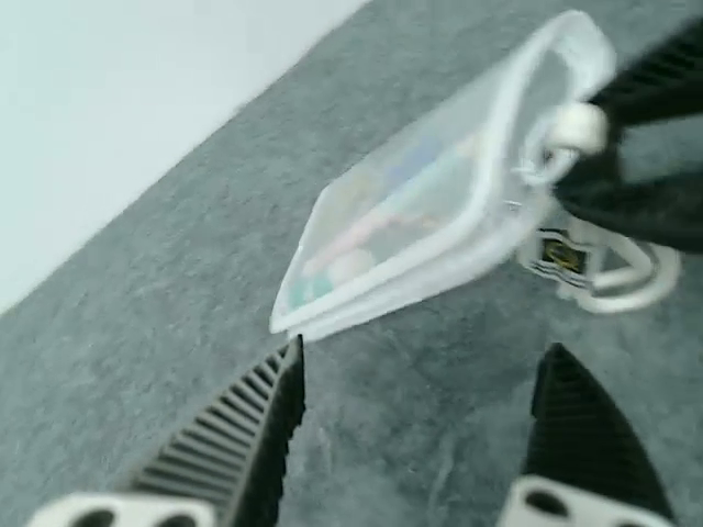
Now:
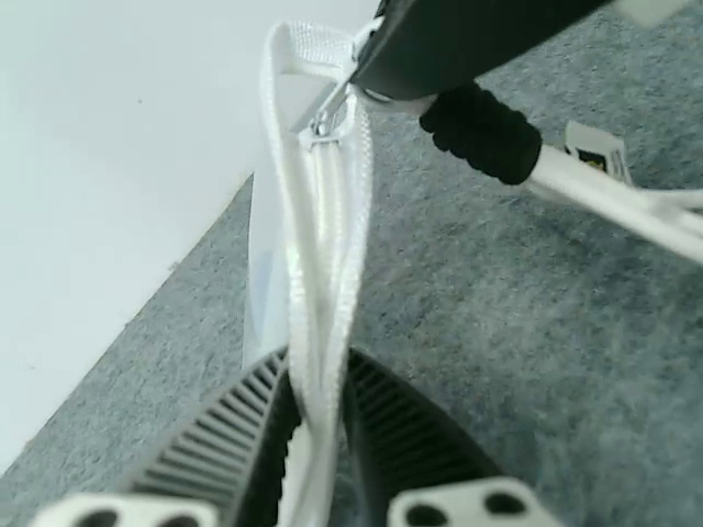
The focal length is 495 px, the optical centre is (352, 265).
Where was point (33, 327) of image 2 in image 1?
[102, 129]
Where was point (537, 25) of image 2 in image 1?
out of view
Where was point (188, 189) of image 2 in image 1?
[263, 31]
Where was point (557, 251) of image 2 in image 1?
hidden
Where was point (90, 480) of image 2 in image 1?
[150, 277]
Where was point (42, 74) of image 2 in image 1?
out of view
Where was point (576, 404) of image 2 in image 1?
[584, 322]
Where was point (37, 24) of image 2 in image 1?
out of view
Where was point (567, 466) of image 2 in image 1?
hidden
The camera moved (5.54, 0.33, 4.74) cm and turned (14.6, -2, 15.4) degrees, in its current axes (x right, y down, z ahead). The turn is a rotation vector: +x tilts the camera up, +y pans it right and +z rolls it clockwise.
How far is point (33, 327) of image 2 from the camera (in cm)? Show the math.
In image 1: (102, 129)
Lens distortion: small
Corrected for the turn = (102, 129) rotated by (-14.6, 2, -15.4) degrees = (118, 324)
Parallax in x = 118 - 33 = 85 px
Pixels from centre = 118 - 352 = -234 px
Depth = (focal length × move right - pixels from centre × move ahead) / parallax = (495 × 5.54 - (-234) × 4.74) / 85 = (2742.3 - (-1109.16)) / 85 = 3851.46 / 85 = 45.3 cm
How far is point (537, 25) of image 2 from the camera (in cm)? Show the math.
In image 1: out of view, so can't triangulate
Depth by eye ≈ 8.5 cm
